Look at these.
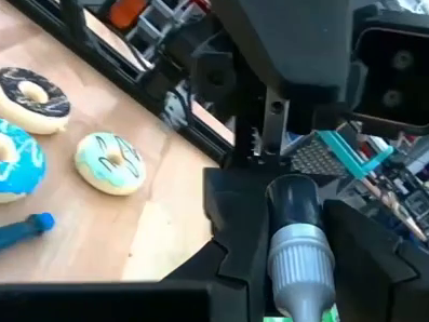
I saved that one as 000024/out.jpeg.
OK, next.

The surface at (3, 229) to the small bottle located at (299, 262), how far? 272 mm
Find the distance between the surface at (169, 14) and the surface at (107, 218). 1848 mm
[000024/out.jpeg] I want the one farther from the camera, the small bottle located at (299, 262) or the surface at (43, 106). The surface at (43, 106)
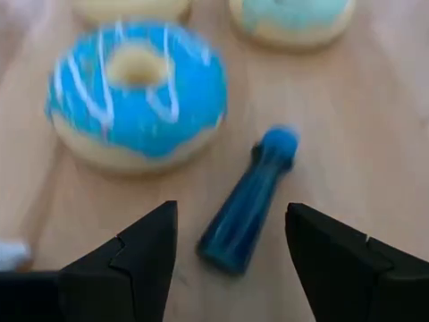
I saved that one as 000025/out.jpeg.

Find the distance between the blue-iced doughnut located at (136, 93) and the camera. 118 mm
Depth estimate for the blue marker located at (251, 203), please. 110 mm
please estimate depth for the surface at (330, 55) 187 mm
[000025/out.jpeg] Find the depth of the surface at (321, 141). 148 mm
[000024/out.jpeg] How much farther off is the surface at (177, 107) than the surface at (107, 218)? 242 mm
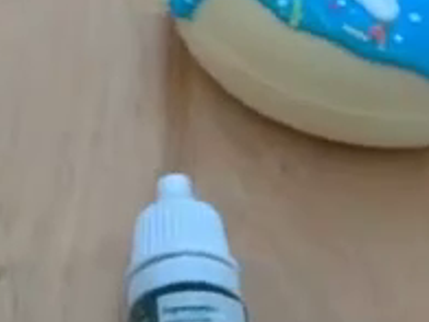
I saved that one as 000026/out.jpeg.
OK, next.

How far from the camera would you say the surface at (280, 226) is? 129 mm
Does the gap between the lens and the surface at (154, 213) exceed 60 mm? Yes
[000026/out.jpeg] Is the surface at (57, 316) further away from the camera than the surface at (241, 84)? No
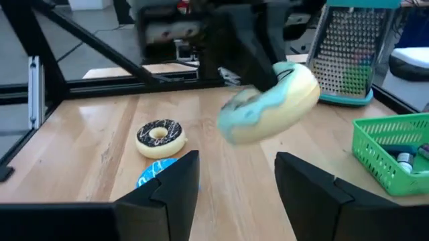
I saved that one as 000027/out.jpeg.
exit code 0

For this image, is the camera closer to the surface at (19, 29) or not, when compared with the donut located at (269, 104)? No
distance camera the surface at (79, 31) 436 mm
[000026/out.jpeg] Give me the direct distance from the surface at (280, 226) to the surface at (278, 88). 25 mm
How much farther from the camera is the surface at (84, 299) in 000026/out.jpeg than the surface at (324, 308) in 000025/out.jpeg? 33 mm
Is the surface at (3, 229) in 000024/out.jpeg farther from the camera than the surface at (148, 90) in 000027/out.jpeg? No
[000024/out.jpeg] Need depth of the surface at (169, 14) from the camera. 2001 mm
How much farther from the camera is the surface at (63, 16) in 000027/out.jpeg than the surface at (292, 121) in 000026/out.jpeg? 281 mm
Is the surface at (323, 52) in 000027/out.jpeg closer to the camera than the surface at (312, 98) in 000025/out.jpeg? No
